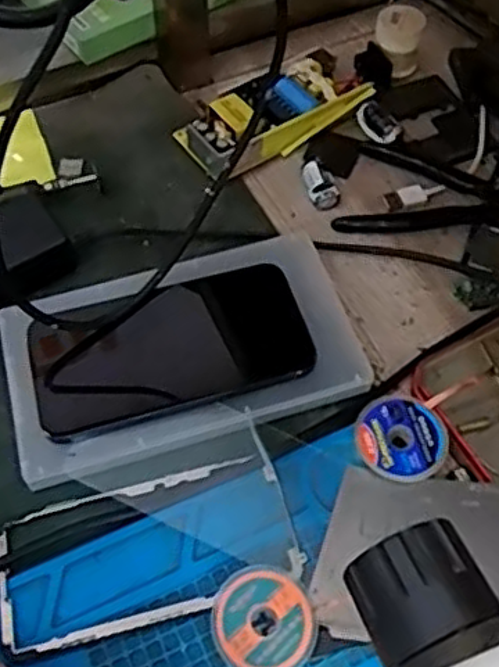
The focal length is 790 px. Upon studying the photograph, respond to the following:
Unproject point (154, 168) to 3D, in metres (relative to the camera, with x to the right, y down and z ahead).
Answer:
(-0.065, -0.113, 0.527)

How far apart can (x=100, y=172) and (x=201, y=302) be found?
241 mm

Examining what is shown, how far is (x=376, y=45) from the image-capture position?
56.8 centimetres

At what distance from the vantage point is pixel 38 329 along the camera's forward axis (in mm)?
430

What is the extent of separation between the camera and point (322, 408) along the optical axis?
0.436m

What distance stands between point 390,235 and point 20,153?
0.254 metres

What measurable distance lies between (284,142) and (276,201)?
0.149ft

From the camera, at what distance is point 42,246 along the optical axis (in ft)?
1.495

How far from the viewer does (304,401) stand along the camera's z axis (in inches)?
16.76

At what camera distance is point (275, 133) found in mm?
522

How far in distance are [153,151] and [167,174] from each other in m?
0.022

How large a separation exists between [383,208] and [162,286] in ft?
0.531

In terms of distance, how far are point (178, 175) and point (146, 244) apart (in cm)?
6.0

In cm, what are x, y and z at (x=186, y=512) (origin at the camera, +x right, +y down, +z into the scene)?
(-3.2, 8.8, 40.7)

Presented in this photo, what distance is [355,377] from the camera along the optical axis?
43.0 cm

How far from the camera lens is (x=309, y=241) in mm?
482

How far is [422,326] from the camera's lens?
47.2 centimetres

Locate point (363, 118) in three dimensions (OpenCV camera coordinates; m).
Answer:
(0.079, -0.150, 0.541)
